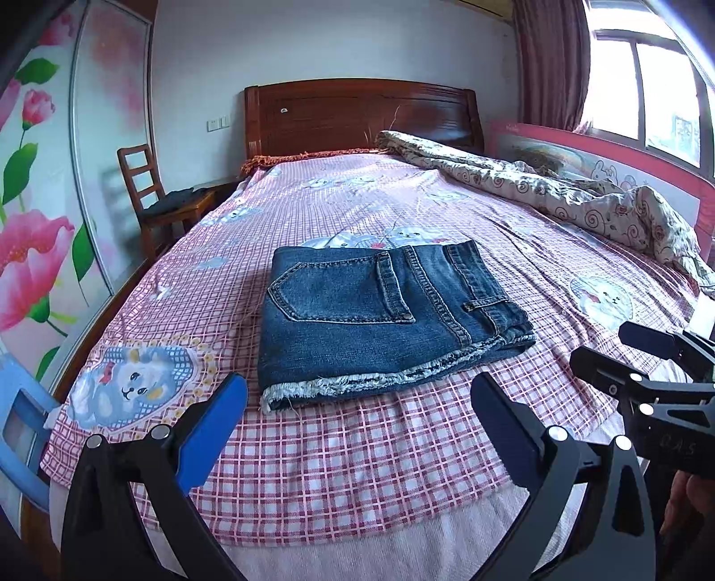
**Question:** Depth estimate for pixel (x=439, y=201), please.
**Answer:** around 28.7 in

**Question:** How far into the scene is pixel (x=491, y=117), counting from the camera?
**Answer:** around 71.5 in

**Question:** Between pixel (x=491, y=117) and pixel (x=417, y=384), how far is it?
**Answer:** around 102.2 in

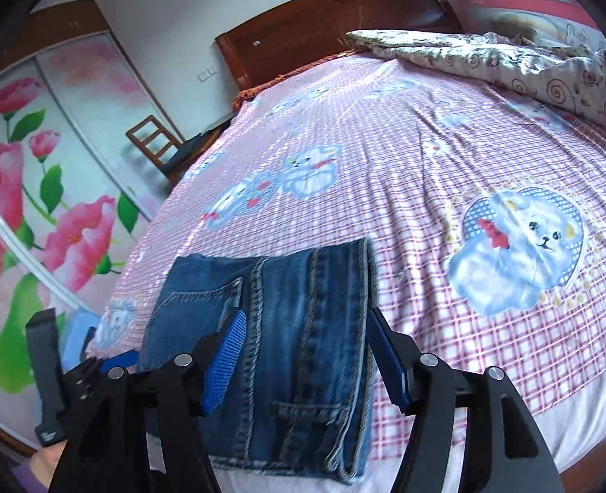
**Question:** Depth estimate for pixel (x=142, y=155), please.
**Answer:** around 57.9 in

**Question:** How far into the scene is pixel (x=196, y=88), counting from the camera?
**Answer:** around 63.4 in

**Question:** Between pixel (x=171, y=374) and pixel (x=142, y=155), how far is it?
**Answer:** around 77.9 in

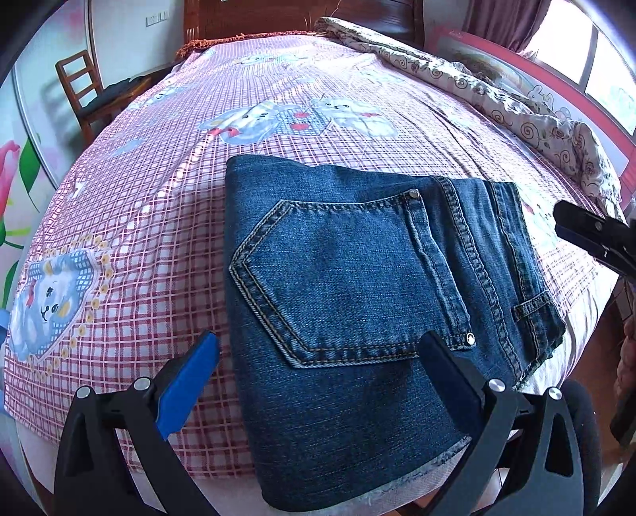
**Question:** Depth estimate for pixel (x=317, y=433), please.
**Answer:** around 3.3 in

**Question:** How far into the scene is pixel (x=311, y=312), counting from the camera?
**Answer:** around 4.4 in

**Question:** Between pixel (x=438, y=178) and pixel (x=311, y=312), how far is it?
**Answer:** around 6.2 in

